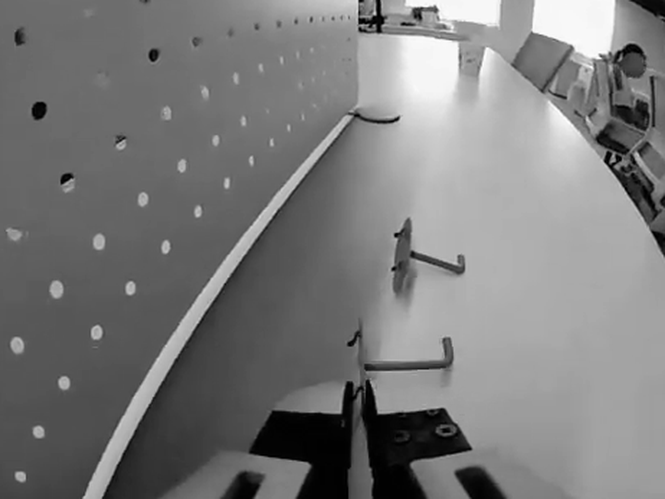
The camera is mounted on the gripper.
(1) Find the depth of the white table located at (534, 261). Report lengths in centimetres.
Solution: 16.9 centimetres
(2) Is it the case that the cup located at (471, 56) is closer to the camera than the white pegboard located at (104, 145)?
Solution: no
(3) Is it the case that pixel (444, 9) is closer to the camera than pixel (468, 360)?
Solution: no
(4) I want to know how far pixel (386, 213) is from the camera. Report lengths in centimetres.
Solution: 20.9 centimetres
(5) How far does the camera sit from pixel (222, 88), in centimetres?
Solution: 13.0 centimetres
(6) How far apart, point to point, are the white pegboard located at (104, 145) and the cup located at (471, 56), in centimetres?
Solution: 74.6 centimetres
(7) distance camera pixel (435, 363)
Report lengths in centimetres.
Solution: 12.8 centimetres
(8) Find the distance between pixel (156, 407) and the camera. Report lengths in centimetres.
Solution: 11.4 centimetres
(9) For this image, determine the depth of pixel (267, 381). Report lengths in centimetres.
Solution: 12.7 centimetres
